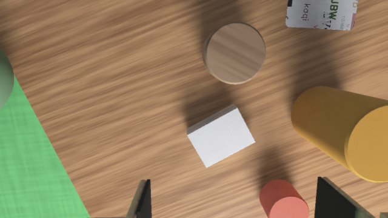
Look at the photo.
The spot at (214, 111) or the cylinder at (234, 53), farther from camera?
the spot at (214, 111)
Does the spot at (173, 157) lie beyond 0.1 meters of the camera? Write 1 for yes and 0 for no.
1
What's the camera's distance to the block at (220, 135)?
0.196 meters
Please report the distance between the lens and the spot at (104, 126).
0.210 meters
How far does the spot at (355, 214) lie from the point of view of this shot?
0.104 meters
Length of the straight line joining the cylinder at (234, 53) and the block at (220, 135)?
0.064 meters
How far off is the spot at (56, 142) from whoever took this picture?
0.211 meters
